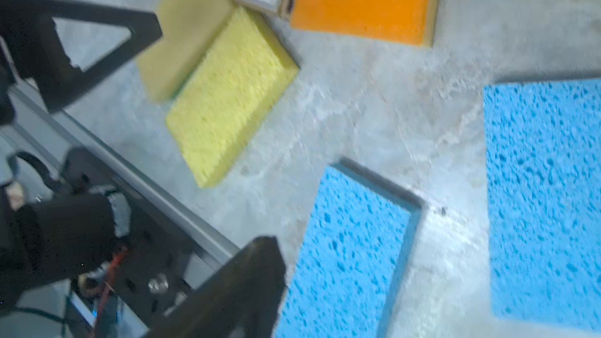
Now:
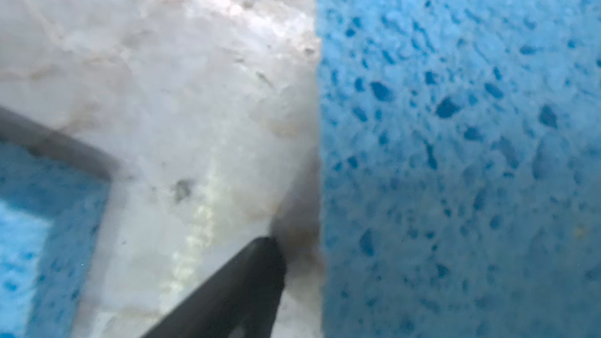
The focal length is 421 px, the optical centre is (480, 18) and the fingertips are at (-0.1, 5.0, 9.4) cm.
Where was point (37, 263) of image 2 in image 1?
[405, 229]
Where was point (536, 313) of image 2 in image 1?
[560, 243]
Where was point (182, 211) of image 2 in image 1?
[442, 220]
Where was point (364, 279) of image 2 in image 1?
[500, 228]
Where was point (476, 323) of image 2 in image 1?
[539, 248]
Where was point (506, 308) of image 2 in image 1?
[549, 240]
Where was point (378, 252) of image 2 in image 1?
[504, 217]
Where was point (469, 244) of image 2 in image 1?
[532, 212]
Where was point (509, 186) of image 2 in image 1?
[542, 188]
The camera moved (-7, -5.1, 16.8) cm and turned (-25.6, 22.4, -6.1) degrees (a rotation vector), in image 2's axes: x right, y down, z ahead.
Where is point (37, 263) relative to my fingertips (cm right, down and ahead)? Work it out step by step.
Match in image 1: (405, 229)
Lens distortion: small, but non-square pixels can throw off triangulation
Depth by eye ~ 8.2 cm
Right of the camera ~ -8.6 cm
Down from the camera ~ 4.5 cm
From the fingertips = (right, down, depth) - fingertips = (-8.6, 4.5, 8.2) - (-0.1, 5.0, 9.4) = (-8.5, -0.5, -1.2) cm
Between the fingers? no
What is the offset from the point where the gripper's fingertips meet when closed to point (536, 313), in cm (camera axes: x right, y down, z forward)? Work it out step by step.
Match in image 1: (560, 243)
Lens distortion: small
Without the rotation = (560, 243) rotated by (25.6, -22.4, 6.1) degrees = (379, 34)
Parallax in y = 34 - 313 = -279 px
Pixels from centre = 34 - 18 = 16 px
Depth = (focal length * move down - pixels from centre * move ahead) / parallax = (421 * (-5.1) - 16 * 16.8) / (-279) = (-2147.1 - 268.8) / (-279) = -2415.9 / (-279) = 8.7 cm
Right of the camera ~ 1.2 cm
Down from the camera ~ 5.7 cm
From the fingertips = (right, down, depth) - fingertips = (1.2, 5.7, 8.7) - (-0.1, 5.0, 9.4) = (1.3, 0.7, -0.7) cm
Between the fingers? yes
